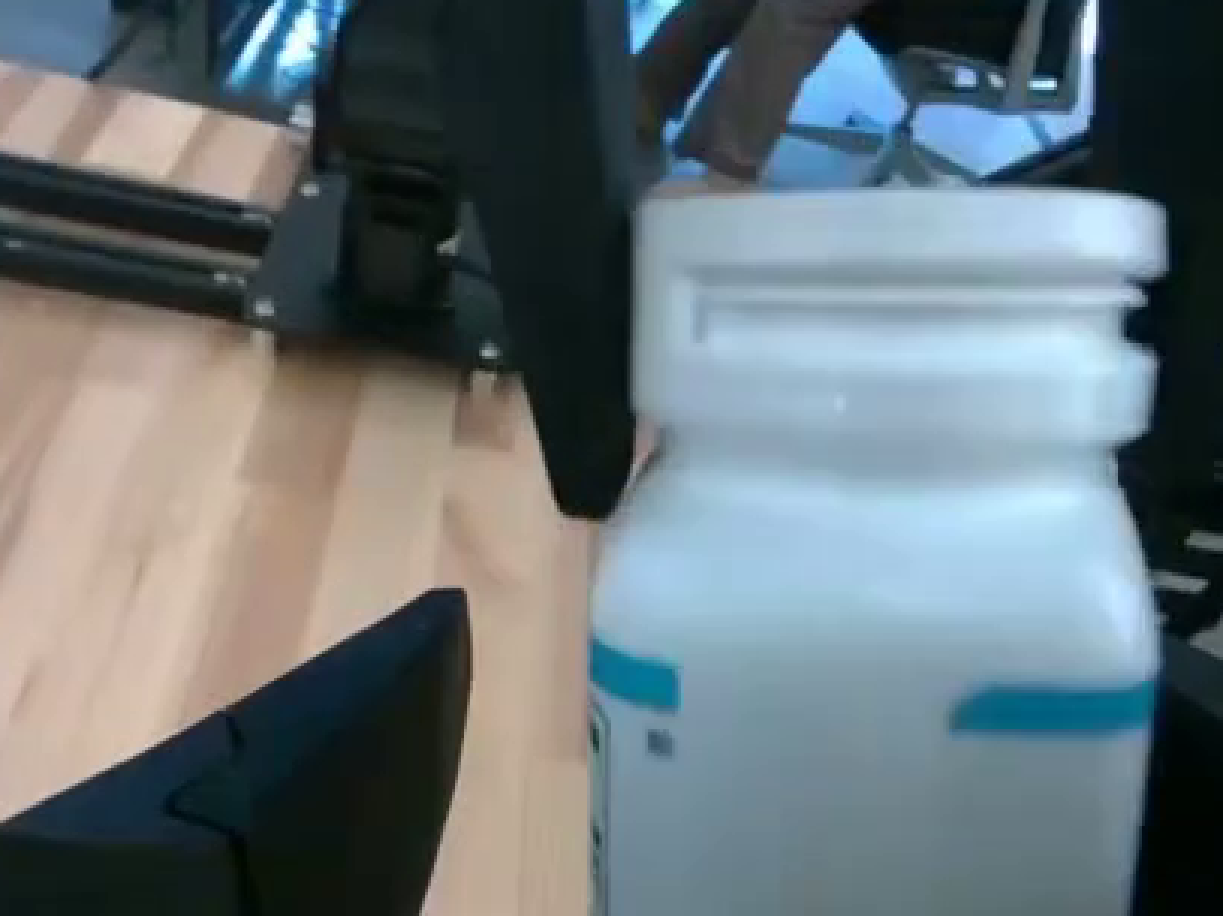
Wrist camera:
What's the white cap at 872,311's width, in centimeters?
1.5 cm.
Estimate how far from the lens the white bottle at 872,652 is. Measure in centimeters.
6.6 cm.
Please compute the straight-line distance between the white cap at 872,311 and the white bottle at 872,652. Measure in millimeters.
23 mm.
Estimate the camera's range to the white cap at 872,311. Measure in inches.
2.5 in.
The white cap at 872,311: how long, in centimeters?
3.3 cm.
